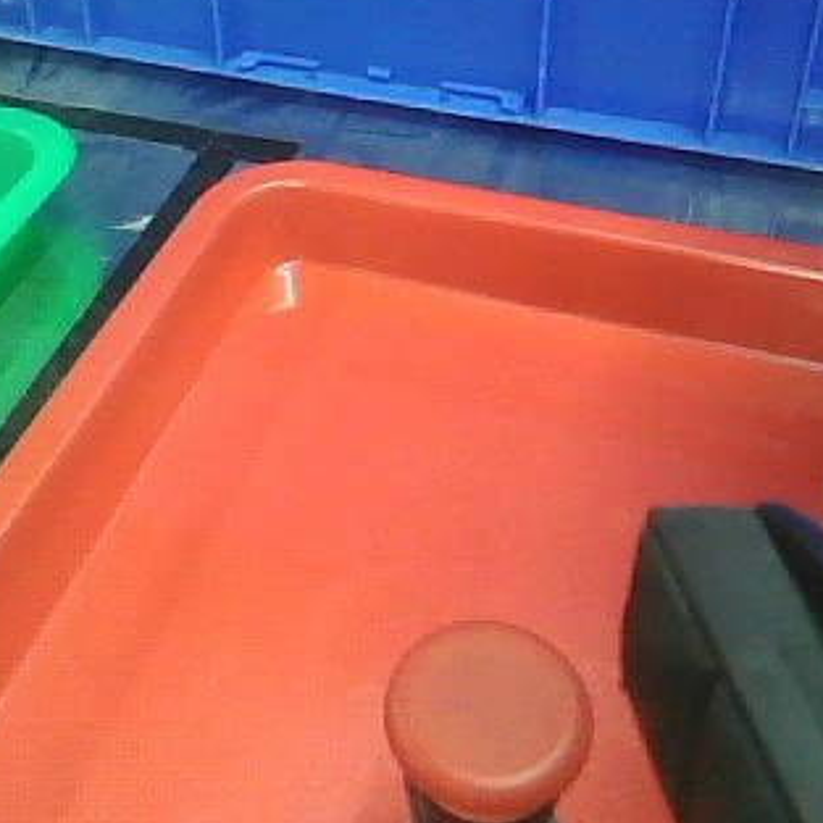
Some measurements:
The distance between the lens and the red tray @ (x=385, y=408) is forty centimetres.
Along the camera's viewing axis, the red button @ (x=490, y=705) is twenty-four centimetres out.
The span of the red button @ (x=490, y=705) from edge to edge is four centimetres.
